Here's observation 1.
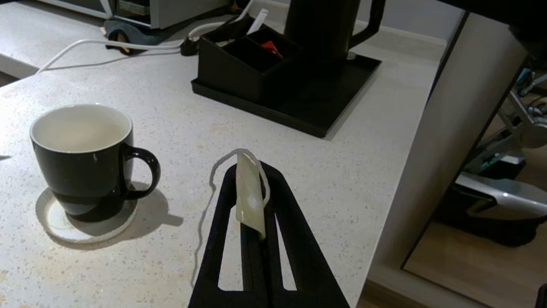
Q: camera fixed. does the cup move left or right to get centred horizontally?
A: Right.
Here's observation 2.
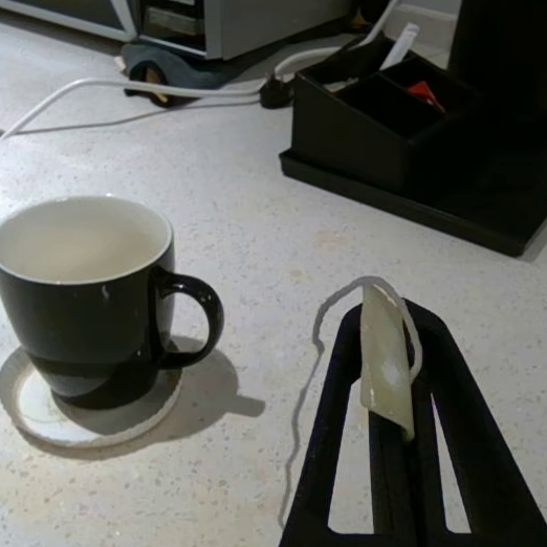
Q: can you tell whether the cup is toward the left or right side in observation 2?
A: Left.
